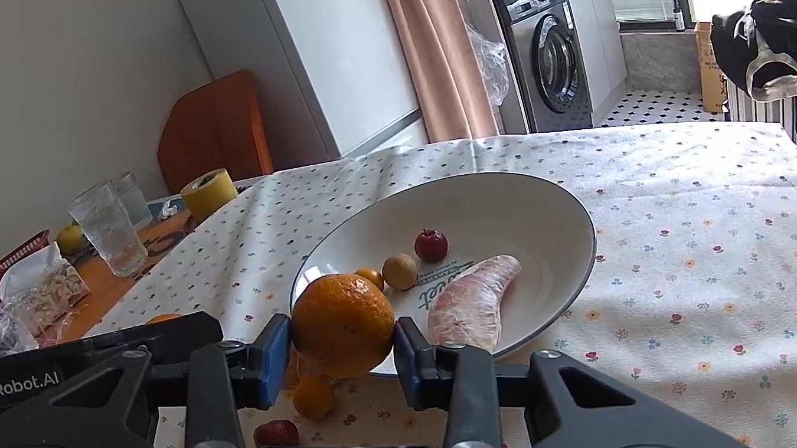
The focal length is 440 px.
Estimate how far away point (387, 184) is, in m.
0.457
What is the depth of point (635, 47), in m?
2.011
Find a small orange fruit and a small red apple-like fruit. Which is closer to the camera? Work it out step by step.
Small orange fruit: at (343, 320), depth ≈ 12.7 cm
Small red apple-like fruit: at (274, 432), depth ≈ 21.4 cm
Compare the depths: 12.7 < 21.4
Closer to the camera: small orange fruit
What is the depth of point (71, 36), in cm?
108.3
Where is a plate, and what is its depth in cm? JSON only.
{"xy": [487, 214], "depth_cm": 32.3}
